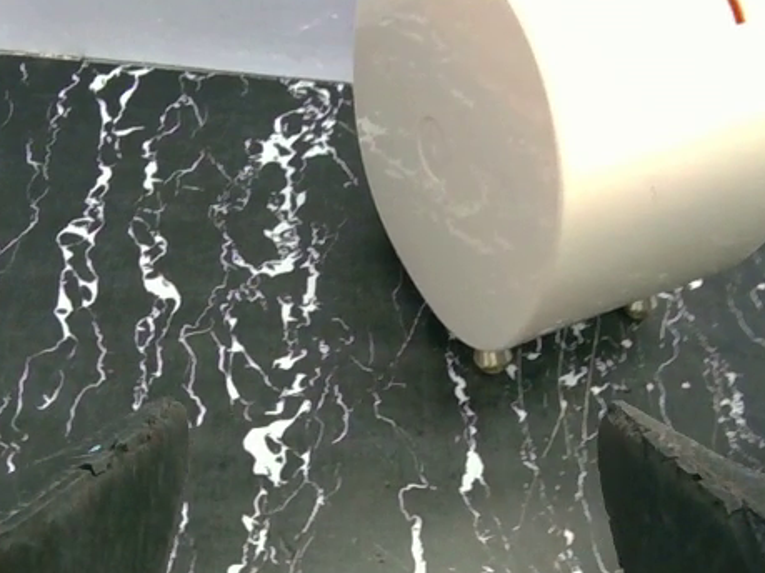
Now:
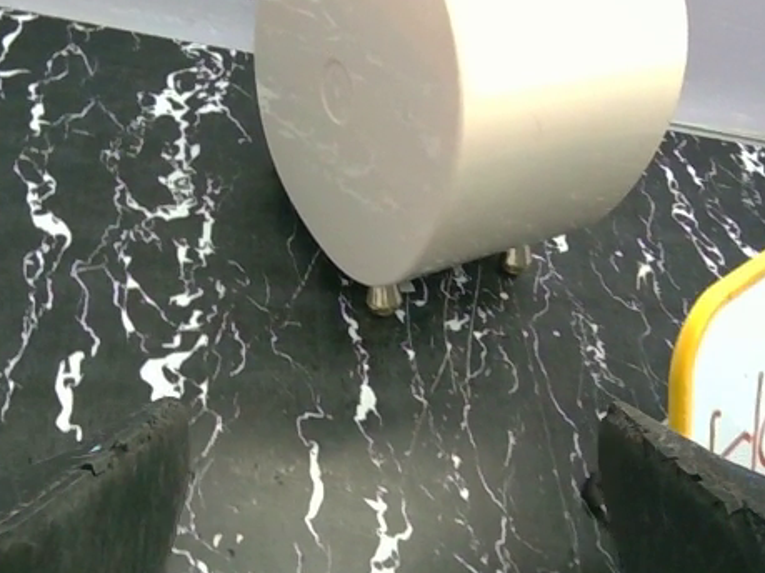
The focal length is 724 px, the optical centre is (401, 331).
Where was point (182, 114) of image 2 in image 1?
[288, 159]
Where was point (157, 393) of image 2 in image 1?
[260, 465]
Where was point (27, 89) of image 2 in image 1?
[142, 146]
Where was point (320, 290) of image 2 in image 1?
[427, 346]
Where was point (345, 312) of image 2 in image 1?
[452, 369]
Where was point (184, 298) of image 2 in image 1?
[287, 361]
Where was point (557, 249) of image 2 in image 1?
[689, 285]
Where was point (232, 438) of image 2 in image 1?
[333, 513]
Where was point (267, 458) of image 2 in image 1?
[368, 534]
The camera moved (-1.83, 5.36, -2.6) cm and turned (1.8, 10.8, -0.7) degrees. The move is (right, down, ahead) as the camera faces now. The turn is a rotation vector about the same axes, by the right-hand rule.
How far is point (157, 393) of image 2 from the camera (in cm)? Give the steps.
Match in image 1: (260, 465)
Lens distortion: small
With the camera's turn undone = (260, 465) rotated by (-1.8, -10.8, 0.7) degrees = (108, 494)
Parallax in y = 494 - 393 = 101 px
Pixels from centre = 494 - 331 = 163 px
Depth = (focal length * move down - pixels from centre * move ahead) / parallax = (724 * 5.36 - 163 * (-2.6)) / 101 = (3880.64 - (-423.8)) / 101 = 4304.44 / 101 = 42.6 cm
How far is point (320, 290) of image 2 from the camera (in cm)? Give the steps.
Match in image 1: (427, 346)
Lens distortion: small
With the camera's turn undone = (427, 346) rotated by (-1.8, -10.8, 0.7) degrees = (289, 369)
Parallax in y = 369 - 290 = 79 px
Pixels from centre = 369 - 331 = 38 px
Depth = (focal length * move down - pixels from centre * move ahead) / parallax = (724 * 5.36 - 38 * (-2.6)) / 79 = (3880.64 - (-98.8)) / 79 = 3979.44 / 79 = 50.4 cm
